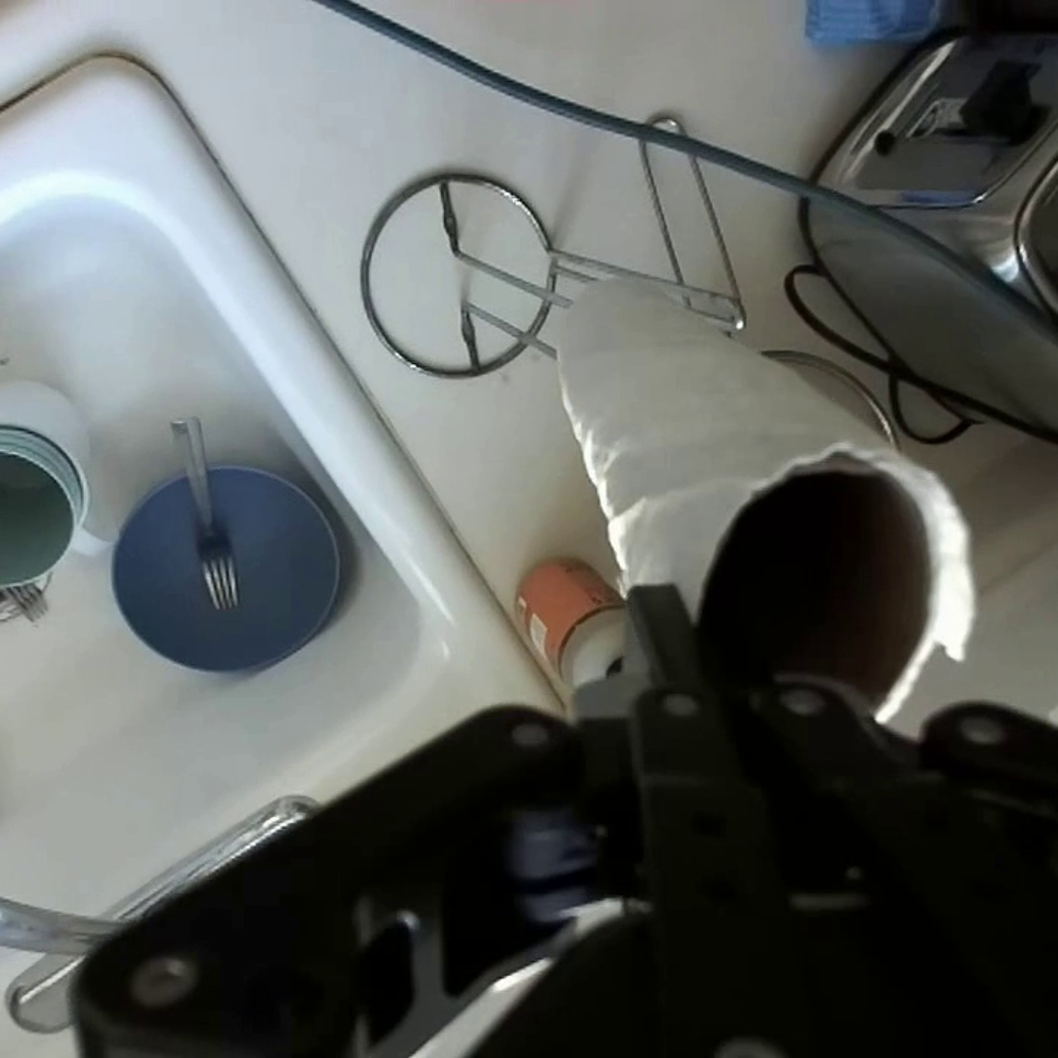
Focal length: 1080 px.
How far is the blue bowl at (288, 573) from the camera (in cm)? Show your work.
True span ≈ 17.0 cm
Edge pixels: (112, 569), (340, 569)
Apparent span = 340 − 112 = 228 px
Distance from the camera = focal length × true span ÷ apparent span = 1080 × 17.0 ÷ 228 = 80.5 cm
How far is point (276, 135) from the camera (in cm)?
62.0
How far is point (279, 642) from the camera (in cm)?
85.8
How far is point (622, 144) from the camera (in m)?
0.687
